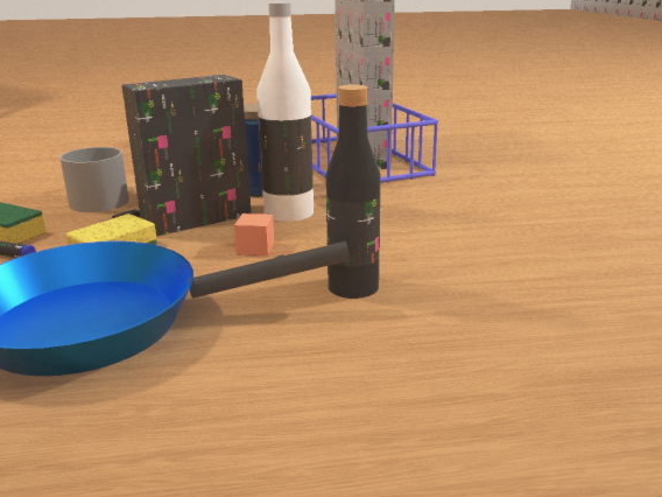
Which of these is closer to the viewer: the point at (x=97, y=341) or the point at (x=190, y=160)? The point at (x=97, y=341).
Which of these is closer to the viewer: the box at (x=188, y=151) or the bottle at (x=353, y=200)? The bottle.
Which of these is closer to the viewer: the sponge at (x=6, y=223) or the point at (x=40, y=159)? The sponge at (x=6, y=223).
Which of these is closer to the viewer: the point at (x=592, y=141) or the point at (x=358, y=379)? The point at (x=358, y=379).
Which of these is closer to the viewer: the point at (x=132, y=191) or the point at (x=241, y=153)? The point at (x=241, y=153).
